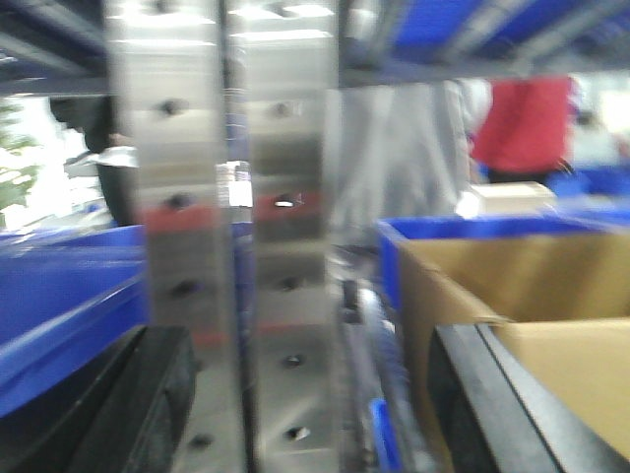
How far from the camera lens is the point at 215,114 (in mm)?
258

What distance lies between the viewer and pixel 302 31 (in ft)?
0.85

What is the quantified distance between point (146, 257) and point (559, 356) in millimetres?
247

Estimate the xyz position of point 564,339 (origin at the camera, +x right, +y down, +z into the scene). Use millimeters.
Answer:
(155, 73, 288)

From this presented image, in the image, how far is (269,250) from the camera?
277mm

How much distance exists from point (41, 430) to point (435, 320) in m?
0.33

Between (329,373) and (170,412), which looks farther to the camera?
(329,373)

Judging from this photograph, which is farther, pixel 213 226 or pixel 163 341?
pixel 213 226

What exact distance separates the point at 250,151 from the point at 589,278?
54.9 centimetres

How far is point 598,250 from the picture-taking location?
622mm

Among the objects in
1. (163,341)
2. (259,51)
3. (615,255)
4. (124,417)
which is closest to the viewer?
(124,417)

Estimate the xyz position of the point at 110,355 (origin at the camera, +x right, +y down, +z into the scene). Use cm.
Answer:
(-3.8, 2.8, 9.8)

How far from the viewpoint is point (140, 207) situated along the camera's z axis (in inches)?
10.54

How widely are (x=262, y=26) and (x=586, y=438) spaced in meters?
0.24

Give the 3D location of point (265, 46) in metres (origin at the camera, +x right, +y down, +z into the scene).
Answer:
(-0.019, -0.089, 0.260)

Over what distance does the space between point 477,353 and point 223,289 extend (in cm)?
19.8

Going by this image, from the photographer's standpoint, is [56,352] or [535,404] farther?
[56,352]

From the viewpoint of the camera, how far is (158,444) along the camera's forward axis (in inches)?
3.56

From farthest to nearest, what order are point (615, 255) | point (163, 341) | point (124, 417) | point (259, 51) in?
point (615, 255) > point (259, 51) > point (163, 341) > point (124, 417)

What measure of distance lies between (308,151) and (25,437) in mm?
212

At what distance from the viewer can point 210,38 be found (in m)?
0.25

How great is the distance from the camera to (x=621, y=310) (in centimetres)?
62.4

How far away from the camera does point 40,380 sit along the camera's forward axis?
1.027 ft
